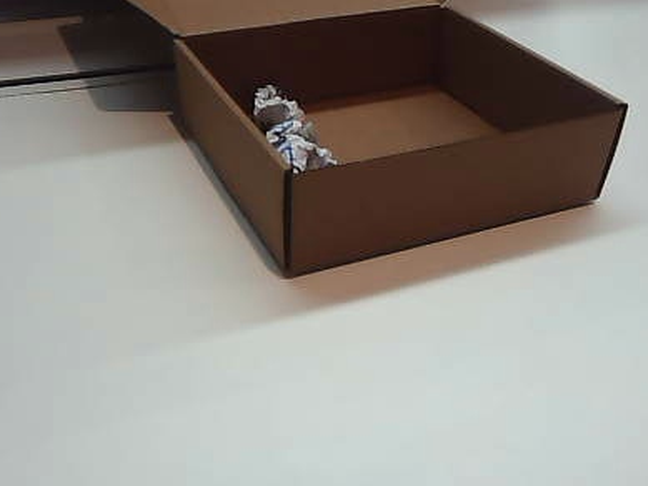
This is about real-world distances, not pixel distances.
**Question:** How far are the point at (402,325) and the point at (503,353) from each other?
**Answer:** 0.048 metres

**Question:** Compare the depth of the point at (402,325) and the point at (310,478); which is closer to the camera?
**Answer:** The point at (310,478)

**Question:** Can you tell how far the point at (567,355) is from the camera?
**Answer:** 0.347 metres

